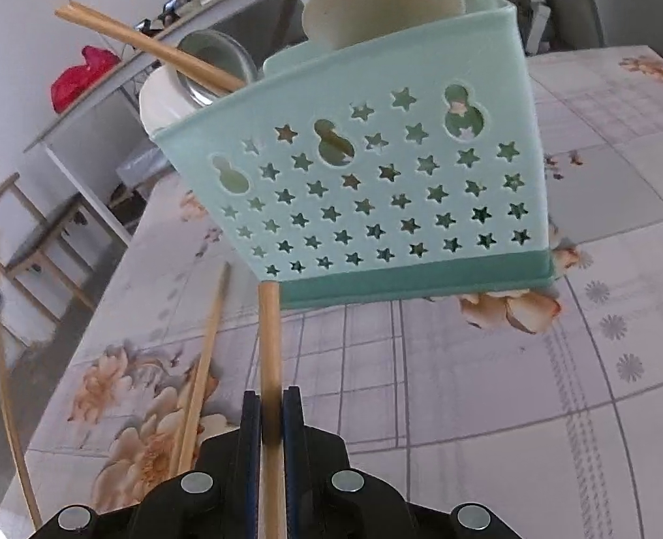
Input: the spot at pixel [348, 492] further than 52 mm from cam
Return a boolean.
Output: true
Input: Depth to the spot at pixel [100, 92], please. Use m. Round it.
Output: ~0.99 m
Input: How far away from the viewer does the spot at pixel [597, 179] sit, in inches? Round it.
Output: ~9 in
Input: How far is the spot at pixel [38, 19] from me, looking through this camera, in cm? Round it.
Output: ~159 cm
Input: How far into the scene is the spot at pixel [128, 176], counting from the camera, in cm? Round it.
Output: ~135 cm
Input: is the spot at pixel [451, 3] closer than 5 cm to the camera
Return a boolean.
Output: false
